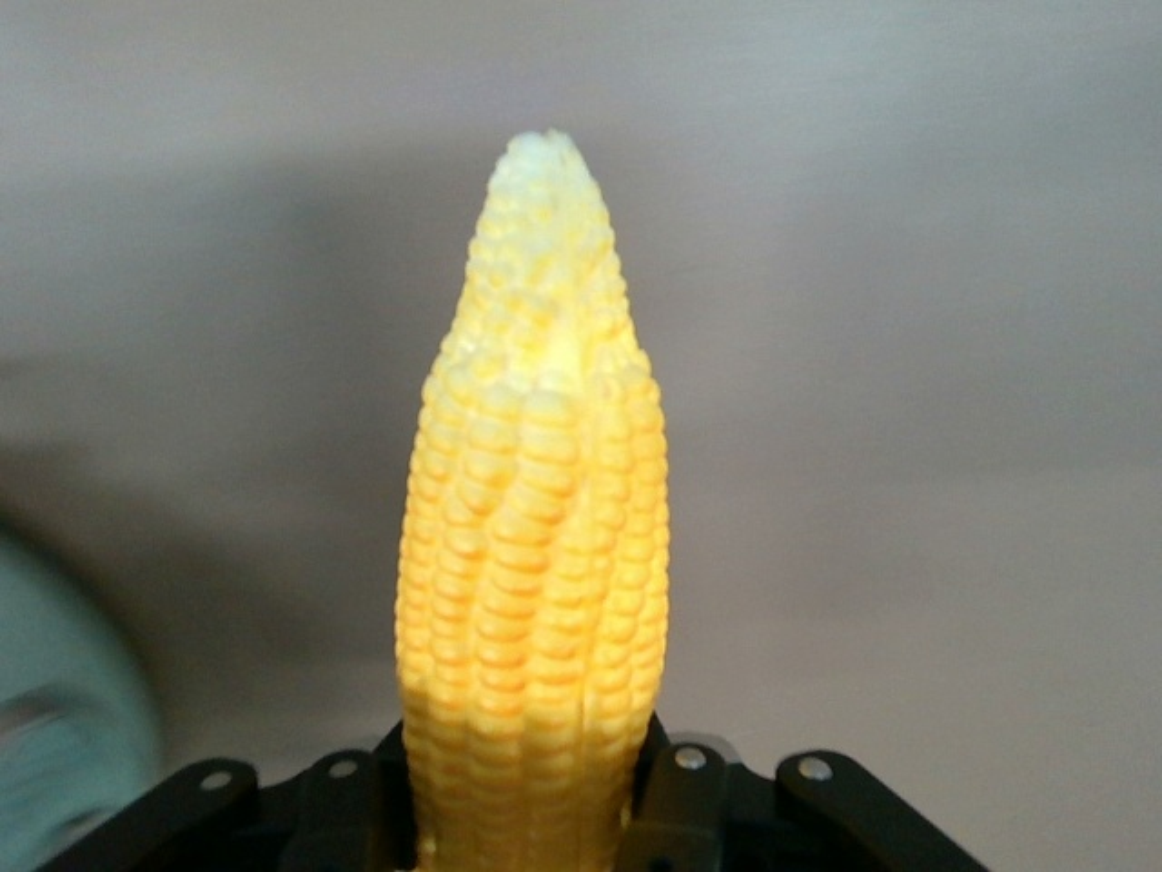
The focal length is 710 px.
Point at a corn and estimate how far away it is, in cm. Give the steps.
Position in the image: (534, 549)
Opposite edges: (407, 501), (665, 501)
Size in pixels = 665 − 407 = 258 px
Actual size ≈ 3.9 cm
Distance from the camera = focal length × actual size ÷ size in pixels = 710 × 3.9 ÷ 258 = 10.7 cm
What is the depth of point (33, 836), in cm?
23.3
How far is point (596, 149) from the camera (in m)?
0.23
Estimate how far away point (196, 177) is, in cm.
23.8
